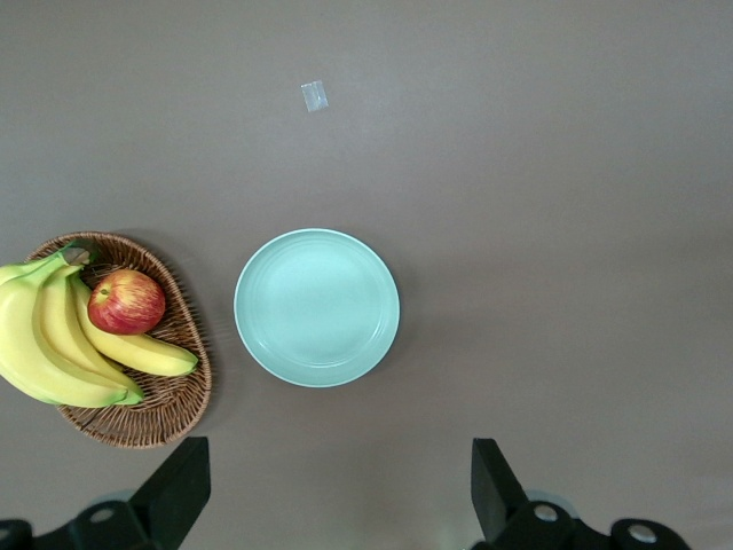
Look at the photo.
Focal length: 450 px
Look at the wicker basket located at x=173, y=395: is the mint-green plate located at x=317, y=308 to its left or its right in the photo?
right

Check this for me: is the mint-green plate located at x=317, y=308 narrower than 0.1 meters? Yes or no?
no

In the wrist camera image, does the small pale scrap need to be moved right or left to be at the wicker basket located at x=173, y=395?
left

